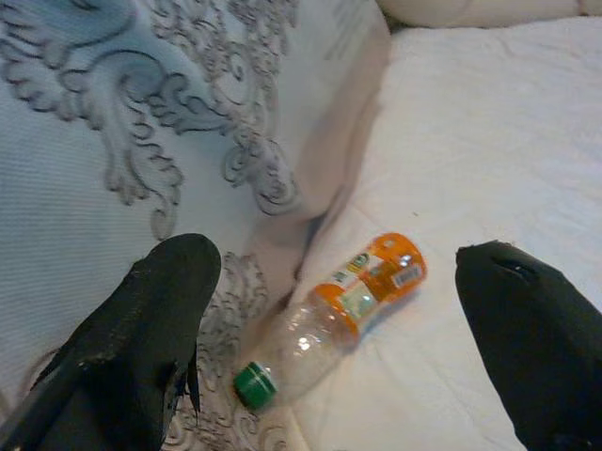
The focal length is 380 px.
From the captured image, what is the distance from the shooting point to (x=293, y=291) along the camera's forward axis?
0.38 metres

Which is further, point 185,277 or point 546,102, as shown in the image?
point 546,102

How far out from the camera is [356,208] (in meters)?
0.47

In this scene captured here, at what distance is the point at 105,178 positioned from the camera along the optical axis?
0.17m

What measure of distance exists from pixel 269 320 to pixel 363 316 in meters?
0.08

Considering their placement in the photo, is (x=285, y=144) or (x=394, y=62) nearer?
(x=285, y=144)

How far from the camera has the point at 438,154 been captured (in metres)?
0.54

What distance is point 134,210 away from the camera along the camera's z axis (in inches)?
7.25

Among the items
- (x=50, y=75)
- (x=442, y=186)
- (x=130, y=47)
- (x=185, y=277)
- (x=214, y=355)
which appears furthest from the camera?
(x=442, y=186)

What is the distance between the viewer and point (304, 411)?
0.29 metres

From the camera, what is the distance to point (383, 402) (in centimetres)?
28.9

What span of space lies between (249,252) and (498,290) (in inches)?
9.32

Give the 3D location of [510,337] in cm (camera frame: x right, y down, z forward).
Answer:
(4.2, 2.3, 7.8)

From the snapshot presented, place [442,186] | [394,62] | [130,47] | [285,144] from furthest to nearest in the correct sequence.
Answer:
1. [394,62]
2. [442,186]
3. [285,144]
4. [130,47]

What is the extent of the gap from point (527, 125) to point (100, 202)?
606mm

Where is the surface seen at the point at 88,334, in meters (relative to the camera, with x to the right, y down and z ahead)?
(-0.034, 0.017, 0.061)

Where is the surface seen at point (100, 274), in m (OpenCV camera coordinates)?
(-0.086, 0.021, 0.165)

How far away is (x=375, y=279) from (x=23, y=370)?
237 mm

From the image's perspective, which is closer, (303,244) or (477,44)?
(303,244)

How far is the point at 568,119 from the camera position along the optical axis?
58.0 centimetres

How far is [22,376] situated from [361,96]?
62.0 centimetres

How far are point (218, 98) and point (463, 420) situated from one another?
0.27m

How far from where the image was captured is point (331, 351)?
0.32 m
